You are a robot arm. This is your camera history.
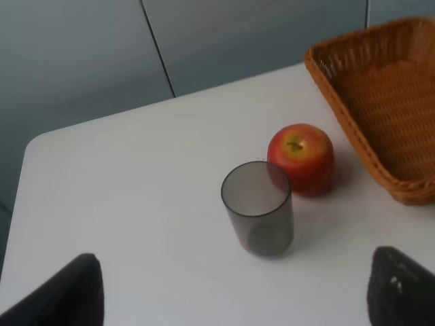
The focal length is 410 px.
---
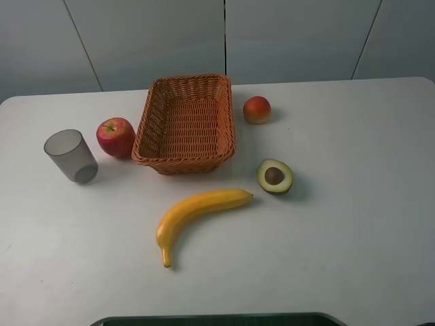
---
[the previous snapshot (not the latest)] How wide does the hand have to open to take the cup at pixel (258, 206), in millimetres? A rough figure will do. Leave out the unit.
63
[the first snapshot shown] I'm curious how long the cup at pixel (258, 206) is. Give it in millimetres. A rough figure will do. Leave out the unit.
106
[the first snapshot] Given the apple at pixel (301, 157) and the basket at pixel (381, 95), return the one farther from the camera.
basket
